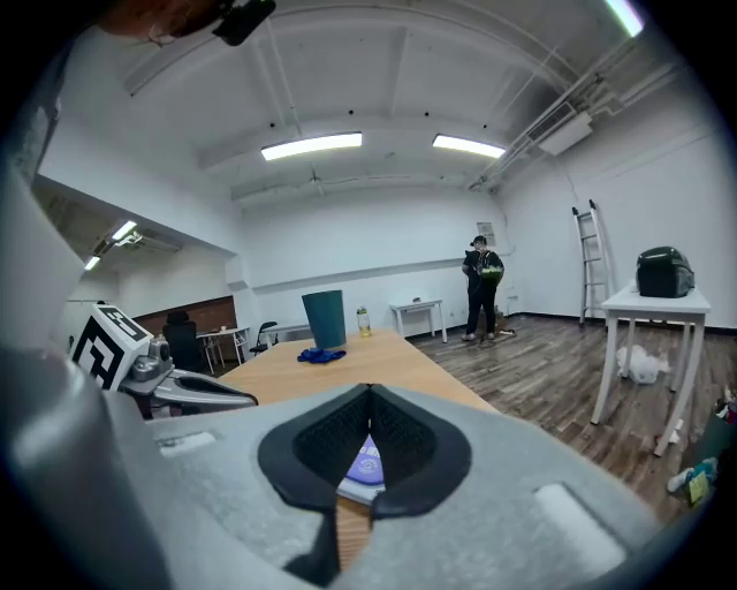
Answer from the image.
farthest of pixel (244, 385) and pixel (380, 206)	pixel (380, 206)
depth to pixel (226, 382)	0.48 m
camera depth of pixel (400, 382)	0.42 m
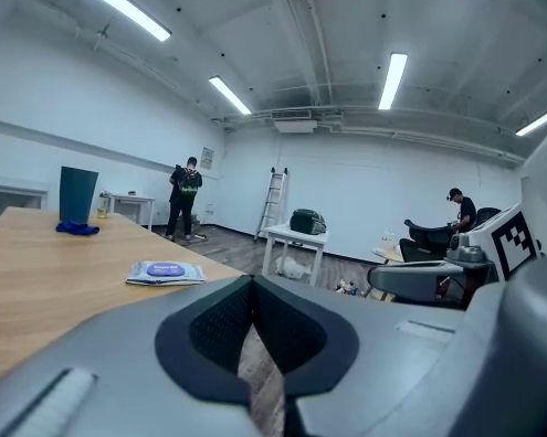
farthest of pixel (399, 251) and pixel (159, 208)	pixel (159, 208)
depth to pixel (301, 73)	2.42 m
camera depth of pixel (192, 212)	4.04 m
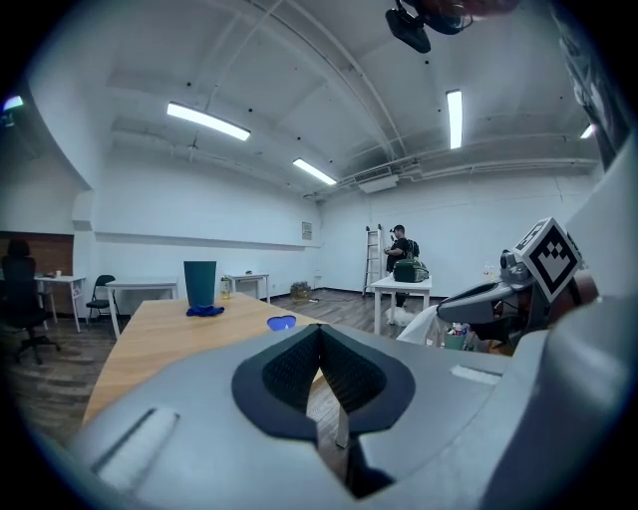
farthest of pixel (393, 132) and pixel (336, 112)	pixel (393, 132)
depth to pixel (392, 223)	3.58 m
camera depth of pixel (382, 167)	2.97 m
